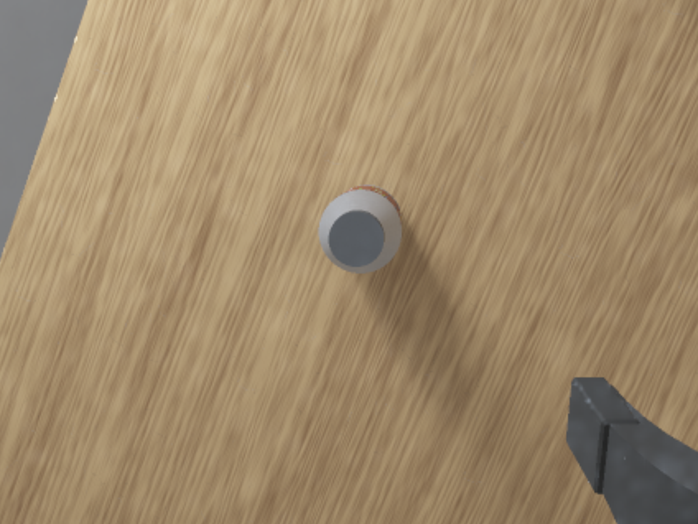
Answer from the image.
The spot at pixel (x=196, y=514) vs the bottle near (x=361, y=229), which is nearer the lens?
The bottle near (x=361, y=229)
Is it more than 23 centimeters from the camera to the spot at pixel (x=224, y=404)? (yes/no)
Yes
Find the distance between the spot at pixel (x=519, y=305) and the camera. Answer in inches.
Roughly 19.8 inches
